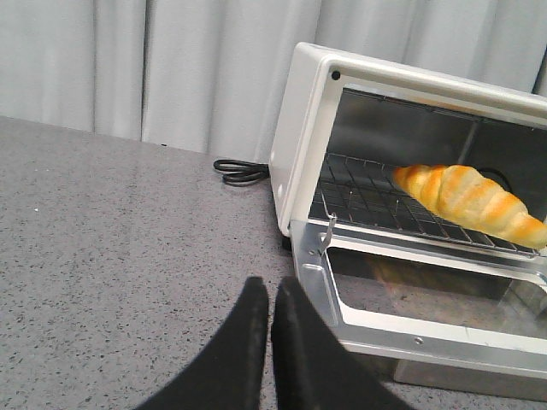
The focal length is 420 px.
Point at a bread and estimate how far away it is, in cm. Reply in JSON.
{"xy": [462, 196], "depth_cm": 40.5}
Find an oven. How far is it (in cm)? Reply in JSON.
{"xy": [438, 301], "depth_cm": 42.3}
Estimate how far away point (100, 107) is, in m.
0.662
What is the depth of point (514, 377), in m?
0.302
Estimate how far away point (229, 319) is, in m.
0.087
